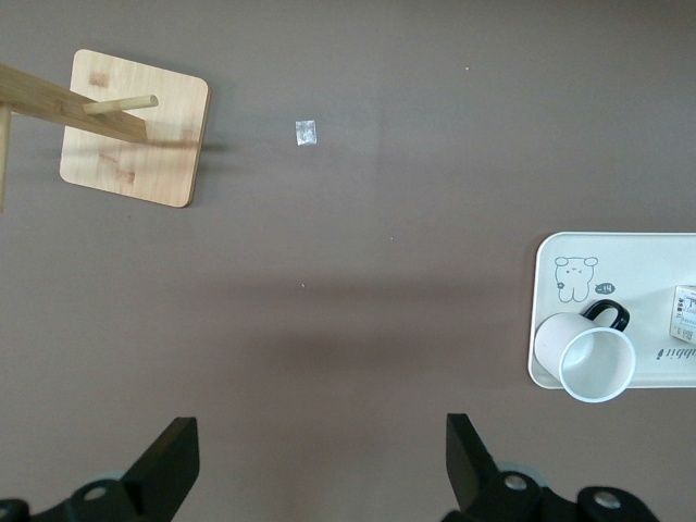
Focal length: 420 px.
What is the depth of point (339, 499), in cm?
61.3
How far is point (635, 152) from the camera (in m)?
0.549
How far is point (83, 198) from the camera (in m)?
0.535
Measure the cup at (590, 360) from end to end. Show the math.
Actual span ≈ 11.0 cm
Opposite edges: (575, 313), (603, 401)
Apparent span = sqrt((603 - 575)^2 + (401 - 313)^2) = 92 px
